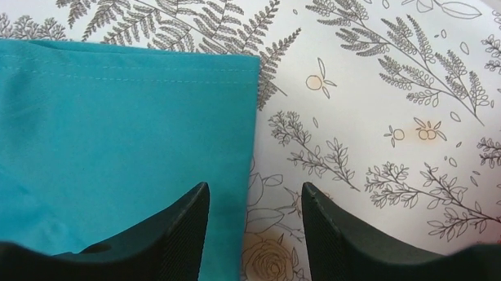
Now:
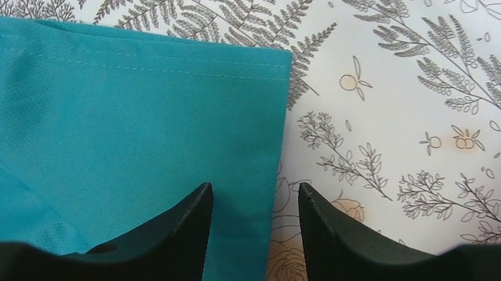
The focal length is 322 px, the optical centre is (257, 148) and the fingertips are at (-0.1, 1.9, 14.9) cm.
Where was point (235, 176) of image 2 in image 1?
[212, 173]
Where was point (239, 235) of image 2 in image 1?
[217, 228]
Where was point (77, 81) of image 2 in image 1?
[67, 92]
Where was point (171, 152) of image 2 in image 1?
[154, 155]
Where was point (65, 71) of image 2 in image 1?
[57, 84]
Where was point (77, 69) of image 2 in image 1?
[67, 82]
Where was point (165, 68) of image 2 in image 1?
[146, 78]
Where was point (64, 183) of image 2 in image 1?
[58, 186]
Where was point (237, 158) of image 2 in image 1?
[213, 157]
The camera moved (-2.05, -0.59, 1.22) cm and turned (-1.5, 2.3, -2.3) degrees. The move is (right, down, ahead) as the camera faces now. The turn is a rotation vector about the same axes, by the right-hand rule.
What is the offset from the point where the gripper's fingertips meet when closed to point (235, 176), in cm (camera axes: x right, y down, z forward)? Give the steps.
Match in image 1: (212, 173)
Lens distortion: small
Without the rotation = (212, 173) rotated by (1.5, -2.3, 2.3) degrees = (198, 163)
Shift in x = 198 - 235 = -37 px
Pixels from centre = 198 - 257 = -59 px
Depth = (focal length × move right - pixels from centre × move ahead) / shift = (322 × (-2.05) - (-59) × 1.22) / (-37) = (-660.1 - (-71.98)) / (-37) = -588.12 / (-37) = 15.9 cm
Right of the camera = (x - centre x) × depth / focal length = (235 - 257) × 15.9 / 322 = -1.1 cm
Down from the camera = (y - centre y) × depth / focal length = (176 - 148) × 15.9 / 322 = 1.4 cm
Offset = (right, down, depth) - fingertips = (-1.1, 1.4, 15.9) - (-0.1, 1.9, 14.9) = (-1.0, -0.5, 1.0) cm
Would the fingertips close on that exact spot? maybe
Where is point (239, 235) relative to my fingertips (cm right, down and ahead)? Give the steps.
Match in image 1: (217, 228)
Lens distortion: small
Without the rotation = (217, 228) rotated by (1.5, -2.3, 2.3) degrees = (201, 218)
Shift in x = 201 - 239 = -38 px
Pixels from centre = 201 - 257 = -56 px
Depth = (focal length × move right - pixels from centre × move ahead) / shift = (322 × (-2.05) - (-56) × 1.22) / (-38) = (-660.1 - (-68.32)) / (-38) = -591.78 / (-38) = 15.6 cm
Right of the camera = (x - centre x) × depth / focal length = (239 - 257) × 15.6 / 322 = -0.9 cm
Down from the camera = (y - centre y) × depth / focal length = (235 - 148) × 15.6 / 322 = 4.2 cm
Offset = (right, down, depth) - fingertips = (-0.9, 4.2, 15.6) - (-0.1, 1.9, 14.9) = (-0.8, 2.3, 0.7) cm
Would the fingertips close on that exact spot? no
